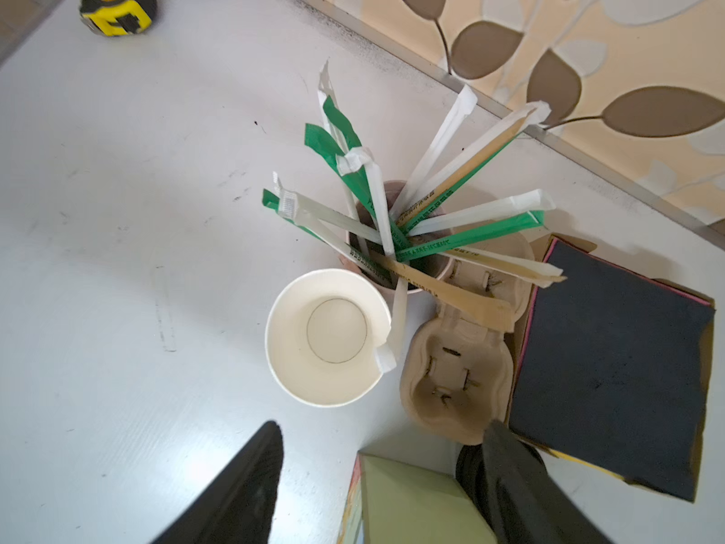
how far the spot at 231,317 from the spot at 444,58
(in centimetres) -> Around 42.4 centimetres, point to point.
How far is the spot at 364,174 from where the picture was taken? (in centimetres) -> Its depth is about 19.4 centimetres.
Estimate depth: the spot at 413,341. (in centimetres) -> 30.9 centimetres or so.
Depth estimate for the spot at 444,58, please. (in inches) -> I'd say 16.5 inches.
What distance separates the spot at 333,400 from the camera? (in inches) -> I'd estimate 9.0 inches.
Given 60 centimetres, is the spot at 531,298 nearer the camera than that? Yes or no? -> yes
